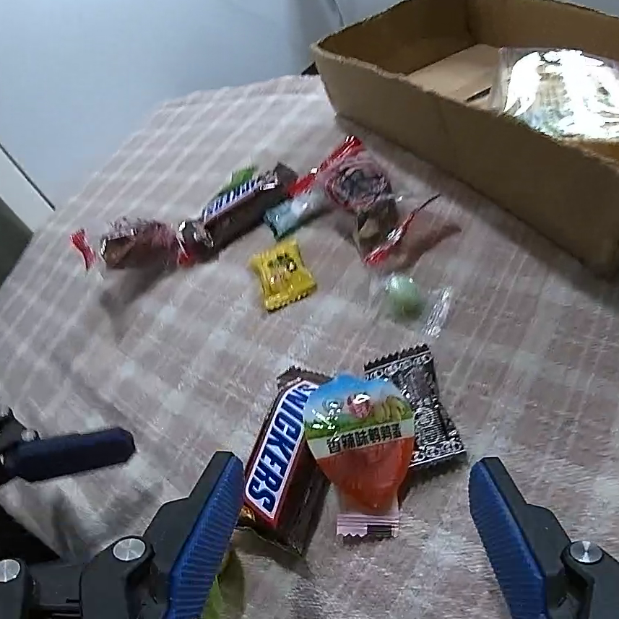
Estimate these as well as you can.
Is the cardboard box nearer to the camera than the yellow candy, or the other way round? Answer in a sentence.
In this photo, of the yellow candy and the cardboard box, the one closer to the camera is the yellow candy.

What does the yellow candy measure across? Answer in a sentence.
From the image, the width of the yellow candy is estimated at 25 mm.

